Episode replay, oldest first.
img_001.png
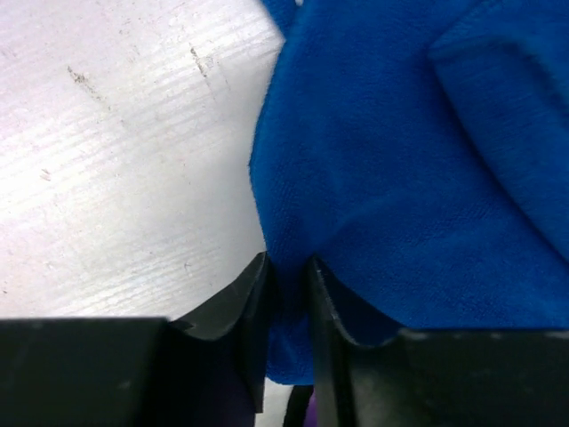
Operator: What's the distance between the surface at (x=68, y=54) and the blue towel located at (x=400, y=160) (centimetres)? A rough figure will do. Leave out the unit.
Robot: 13
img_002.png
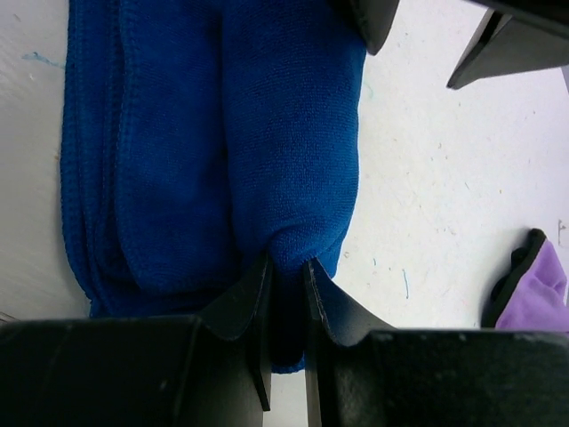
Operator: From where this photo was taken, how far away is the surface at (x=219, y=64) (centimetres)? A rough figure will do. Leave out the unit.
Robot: 16
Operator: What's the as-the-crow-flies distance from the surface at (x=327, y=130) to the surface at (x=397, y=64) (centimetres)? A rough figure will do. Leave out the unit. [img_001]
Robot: 4
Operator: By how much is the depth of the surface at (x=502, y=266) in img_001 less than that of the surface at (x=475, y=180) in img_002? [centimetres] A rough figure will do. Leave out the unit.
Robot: 21
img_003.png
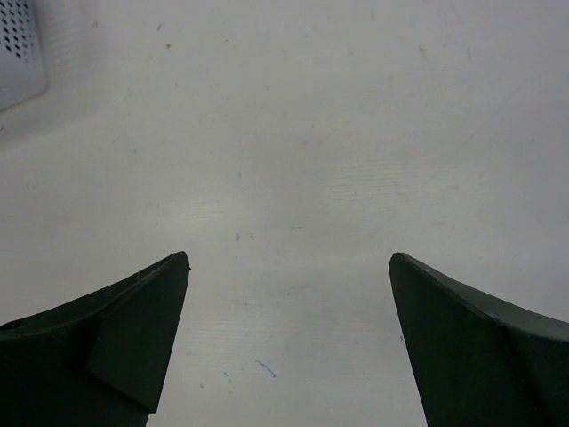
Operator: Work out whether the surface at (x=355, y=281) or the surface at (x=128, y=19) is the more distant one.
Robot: surface at (x=128, y=19)
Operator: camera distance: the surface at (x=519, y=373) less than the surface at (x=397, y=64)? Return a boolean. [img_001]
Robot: true
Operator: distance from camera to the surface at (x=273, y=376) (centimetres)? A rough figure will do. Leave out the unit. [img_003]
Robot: 35
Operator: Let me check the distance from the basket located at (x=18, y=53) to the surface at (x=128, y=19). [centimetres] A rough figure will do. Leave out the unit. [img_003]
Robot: 13
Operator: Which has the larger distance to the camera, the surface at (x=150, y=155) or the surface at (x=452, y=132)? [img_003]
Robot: surface at (x=150, y=155)
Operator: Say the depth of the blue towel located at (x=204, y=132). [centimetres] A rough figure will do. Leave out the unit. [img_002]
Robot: 15
